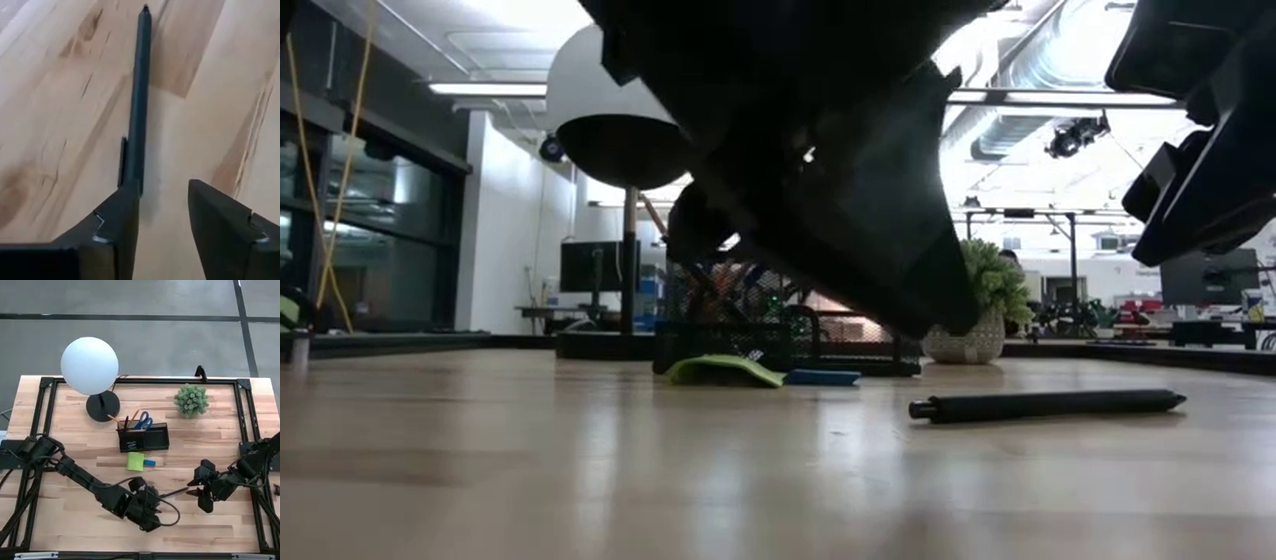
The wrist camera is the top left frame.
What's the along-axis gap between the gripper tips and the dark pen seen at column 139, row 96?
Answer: 0.062 metres.
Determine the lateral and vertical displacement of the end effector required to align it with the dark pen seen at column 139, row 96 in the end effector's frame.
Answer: 0.014 metres to the left, 0.030 metres up.
